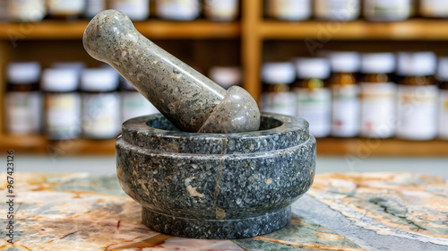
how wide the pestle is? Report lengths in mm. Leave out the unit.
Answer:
37
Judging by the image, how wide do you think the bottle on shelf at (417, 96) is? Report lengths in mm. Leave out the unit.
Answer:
45
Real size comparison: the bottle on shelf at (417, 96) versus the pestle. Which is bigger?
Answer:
pestle
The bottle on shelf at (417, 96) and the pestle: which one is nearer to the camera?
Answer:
pestle
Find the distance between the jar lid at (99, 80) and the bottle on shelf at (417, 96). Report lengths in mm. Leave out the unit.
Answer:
366
